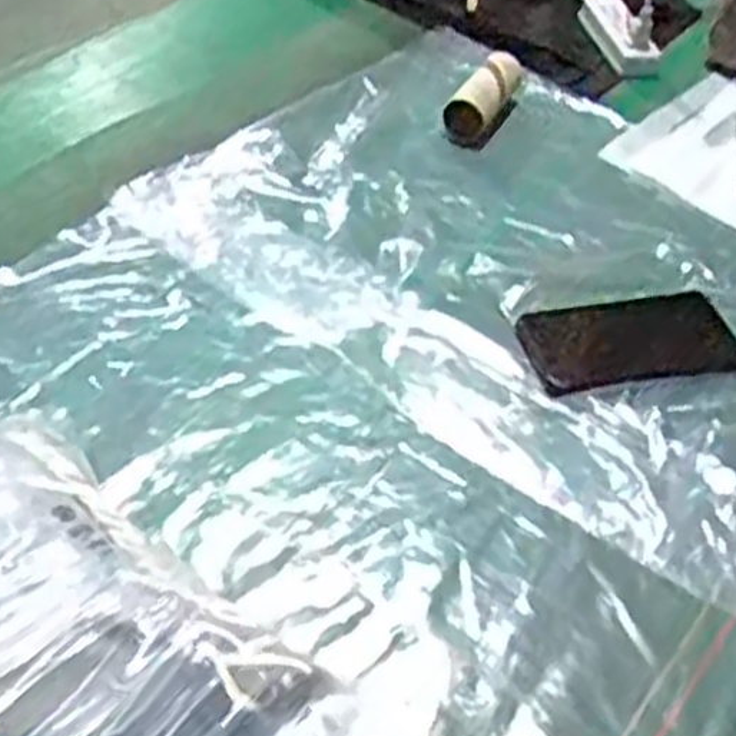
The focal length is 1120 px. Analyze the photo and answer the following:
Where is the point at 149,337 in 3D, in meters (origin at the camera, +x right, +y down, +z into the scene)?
(-0.158, -0.022, 0.814)

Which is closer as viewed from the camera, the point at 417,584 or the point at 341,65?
the point at 417,584

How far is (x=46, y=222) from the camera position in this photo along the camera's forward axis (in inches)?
36.11

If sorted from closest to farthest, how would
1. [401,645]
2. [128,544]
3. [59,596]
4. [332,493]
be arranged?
[59,596], [128,544], [401,645], [332,493]

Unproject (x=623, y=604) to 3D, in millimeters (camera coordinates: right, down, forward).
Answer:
(158, 146, 684)

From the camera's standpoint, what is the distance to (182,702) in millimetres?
409

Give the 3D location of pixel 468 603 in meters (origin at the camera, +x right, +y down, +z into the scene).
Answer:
(0.062, 0.144, 0.677)

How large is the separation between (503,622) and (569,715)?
70 mm

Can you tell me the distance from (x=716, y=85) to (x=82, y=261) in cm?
66.2

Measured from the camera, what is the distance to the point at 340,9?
1196 millimetres

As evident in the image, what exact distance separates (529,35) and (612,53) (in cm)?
9.8

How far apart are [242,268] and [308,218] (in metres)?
0.08

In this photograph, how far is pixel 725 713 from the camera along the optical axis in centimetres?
63.3

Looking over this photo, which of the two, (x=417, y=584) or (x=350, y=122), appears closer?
(x=417, y=584)

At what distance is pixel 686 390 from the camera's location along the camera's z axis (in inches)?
32.12

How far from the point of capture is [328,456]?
2.453 ft

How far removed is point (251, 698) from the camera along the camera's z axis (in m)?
0.42

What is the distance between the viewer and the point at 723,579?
0.70 metres

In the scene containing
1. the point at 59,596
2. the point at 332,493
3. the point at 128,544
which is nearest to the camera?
the point at 59,596

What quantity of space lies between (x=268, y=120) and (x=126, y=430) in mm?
389

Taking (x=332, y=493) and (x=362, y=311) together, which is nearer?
(x=332, y=493)

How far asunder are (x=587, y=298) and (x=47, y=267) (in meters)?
0.42

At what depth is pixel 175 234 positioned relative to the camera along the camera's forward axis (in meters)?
0.90
